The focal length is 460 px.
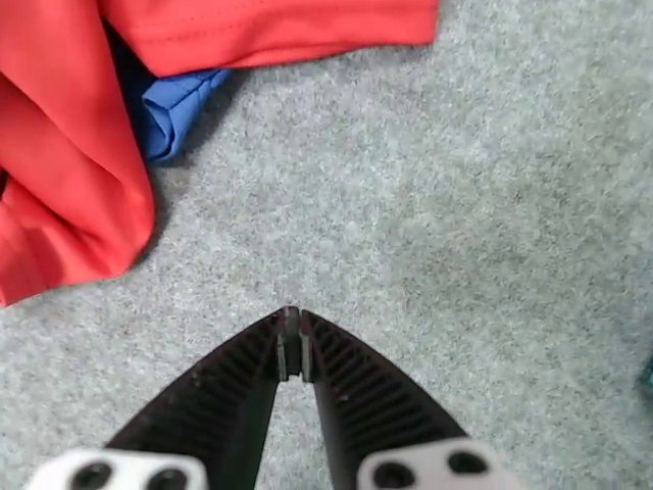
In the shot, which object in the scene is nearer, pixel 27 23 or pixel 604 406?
pixel 27 23

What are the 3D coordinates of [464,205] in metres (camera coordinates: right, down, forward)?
(0.058, -0.013, 0.181)

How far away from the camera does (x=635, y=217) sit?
180 mm

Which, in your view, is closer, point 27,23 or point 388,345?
point 27,23

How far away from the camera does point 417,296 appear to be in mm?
187

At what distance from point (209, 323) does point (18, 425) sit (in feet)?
0.320

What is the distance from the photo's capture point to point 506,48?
17.1cm

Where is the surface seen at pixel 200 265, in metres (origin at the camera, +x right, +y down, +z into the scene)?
(-0.047, 0.010, 0.188)

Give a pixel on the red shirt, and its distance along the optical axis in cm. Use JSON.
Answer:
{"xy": [72, 163], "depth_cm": 15.6}

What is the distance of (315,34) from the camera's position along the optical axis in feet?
0.520

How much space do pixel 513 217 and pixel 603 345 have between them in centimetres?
6.5

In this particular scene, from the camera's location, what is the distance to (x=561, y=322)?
188mm

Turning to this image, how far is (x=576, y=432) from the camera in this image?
196 mm

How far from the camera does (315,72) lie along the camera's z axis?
174 millimetres

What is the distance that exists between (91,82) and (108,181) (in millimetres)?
36

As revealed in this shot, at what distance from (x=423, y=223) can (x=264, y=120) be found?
0.240 feet

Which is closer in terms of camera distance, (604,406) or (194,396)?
(194,396)

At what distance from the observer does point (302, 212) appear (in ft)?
0.600
